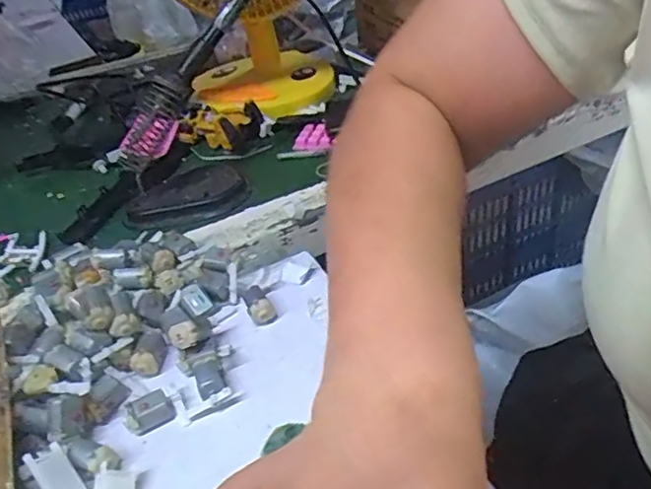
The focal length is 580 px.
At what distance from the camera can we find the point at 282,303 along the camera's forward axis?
1.447 feet

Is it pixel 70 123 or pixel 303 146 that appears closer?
pixel 303 146

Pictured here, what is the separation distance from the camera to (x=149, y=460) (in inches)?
13.89

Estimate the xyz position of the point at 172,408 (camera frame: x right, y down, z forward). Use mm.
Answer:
(-95, 102, 370)

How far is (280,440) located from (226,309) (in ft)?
0.444

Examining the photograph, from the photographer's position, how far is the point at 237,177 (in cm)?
57.6

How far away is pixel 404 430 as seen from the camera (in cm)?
18.4

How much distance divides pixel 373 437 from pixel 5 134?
0.782 metres

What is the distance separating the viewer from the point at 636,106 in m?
0.240

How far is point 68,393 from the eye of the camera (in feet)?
1.184

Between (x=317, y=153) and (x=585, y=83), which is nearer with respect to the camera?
(x=585, y=83)

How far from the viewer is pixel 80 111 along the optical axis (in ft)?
2.553

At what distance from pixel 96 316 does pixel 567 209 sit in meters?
1.033

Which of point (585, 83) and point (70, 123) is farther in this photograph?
point (70, 123)

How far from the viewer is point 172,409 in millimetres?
370

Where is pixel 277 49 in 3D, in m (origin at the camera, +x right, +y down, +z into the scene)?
(-0.068, -0.277, 0.837)

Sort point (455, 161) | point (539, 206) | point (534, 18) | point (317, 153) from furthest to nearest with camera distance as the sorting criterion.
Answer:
point (539, 206)
point (317, 153)
point (455, 161)
point (534, 18)

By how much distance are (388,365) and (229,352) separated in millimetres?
220

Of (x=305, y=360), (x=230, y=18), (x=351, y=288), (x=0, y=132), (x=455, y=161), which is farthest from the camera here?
(x=0, y=132)

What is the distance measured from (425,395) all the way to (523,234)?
3.502 feet

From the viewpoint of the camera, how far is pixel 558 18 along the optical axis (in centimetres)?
25.4

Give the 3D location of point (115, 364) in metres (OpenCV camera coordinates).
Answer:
(-0.140, 0.080, 0.399)

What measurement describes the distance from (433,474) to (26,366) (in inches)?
12.28
